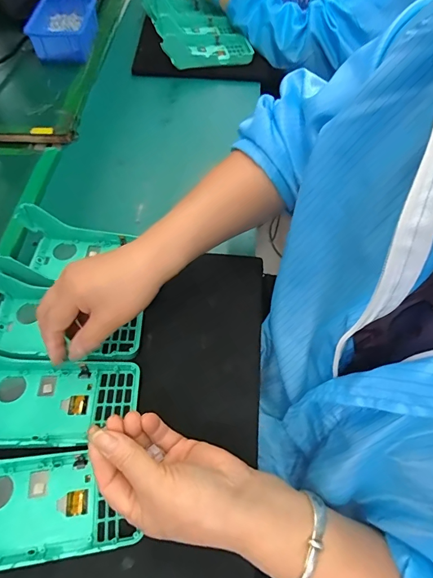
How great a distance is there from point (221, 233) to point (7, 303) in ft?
0.817

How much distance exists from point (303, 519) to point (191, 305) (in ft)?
0.795

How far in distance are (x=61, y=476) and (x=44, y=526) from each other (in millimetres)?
37

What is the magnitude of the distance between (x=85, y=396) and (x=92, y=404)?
0.011 metres

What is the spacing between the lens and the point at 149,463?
27.3cm

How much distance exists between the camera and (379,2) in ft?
2.143

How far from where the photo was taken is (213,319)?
1.430 ft

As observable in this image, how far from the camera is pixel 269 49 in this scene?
2.299 feet

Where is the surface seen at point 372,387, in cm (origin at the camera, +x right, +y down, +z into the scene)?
(8.2, 5.2, 20.0)

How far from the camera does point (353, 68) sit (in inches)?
11.69

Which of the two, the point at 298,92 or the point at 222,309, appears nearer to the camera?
the point at 298,92

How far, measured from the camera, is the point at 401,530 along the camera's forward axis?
0.805 feet

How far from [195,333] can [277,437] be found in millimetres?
139

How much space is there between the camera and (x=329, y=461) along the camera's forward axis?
0.264 meters

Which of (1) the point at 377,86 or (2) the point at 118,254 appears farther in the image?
(2) the point at 118,254

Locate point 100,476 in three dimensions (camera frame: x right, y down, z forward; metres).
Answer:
(-0.084, 0.136, 0.286)

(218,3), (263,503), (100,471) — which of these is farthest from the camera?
(218,3)

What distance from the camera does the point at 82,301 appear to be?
0.320 metres

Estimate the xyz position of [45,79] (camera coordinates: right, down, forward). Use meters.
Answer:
(-0.284, -0.347, 0.647)

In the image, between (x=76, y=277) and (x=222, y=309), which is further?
(x=222, y=309)

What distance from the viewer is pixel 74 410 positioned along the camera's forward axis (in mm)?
371

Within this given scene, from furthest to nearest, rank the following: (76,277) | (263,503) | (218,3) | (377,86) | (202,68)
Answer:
(218,3) > (202,68) > (76,277) > (263,503) > (377,86)

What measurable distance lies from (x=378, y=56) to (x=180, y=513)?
13.81 inches
